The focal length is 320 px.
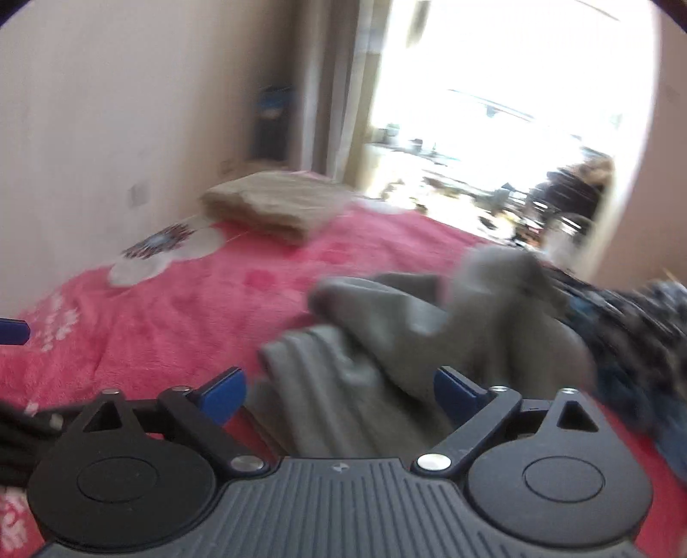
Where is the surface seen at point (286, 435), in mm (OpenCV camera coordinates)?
(-42, 102, 213)

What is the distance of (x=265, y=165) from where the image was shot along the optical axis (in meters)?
1.448

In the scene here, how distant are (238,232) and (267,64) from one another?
1.309 m

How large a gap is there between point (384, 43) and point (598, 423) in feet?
6.646

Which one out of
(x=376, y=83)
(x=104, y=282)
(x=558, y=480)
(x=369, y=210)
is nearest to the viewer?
(x=558, y=480)

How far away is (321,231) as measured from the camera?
55.2 centimetres

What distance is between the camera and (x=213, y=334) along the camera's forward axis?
0.313m

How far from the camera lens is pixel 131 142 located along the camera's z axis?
0.879 metres

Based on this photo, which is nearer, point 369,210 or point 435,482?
point 435,482

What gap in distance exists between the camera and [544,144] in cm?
192.8

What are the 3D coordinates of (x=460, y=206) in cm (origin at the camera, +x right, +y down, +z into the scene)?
(88.6, -66.9, 227.3)

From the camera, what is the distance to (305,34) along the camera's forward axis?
1129mm

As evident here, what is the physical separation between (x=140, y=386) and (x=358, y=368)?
0.642 feet

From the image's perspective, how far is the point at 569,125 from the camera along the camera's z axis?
6.265 feet

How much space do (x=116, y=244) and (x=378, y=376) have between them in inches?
47.63

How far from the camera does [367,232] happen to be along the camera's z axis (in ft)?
1.908

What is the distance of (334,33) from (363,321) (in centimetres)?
156.7

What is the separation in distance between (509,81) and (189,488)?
9.618 ft

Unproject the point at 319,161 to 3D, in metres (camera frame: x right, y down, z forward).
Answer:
(-0.131, -0.680, 1.543)

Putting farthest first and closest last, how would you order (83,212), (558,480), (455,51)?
(455,51) > (83,212) > (558,480)

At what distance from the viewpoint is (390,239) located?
57.8 centimetres

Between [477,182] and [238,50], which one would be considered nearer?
[238,50]

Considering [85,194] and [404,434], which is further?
[85,194]
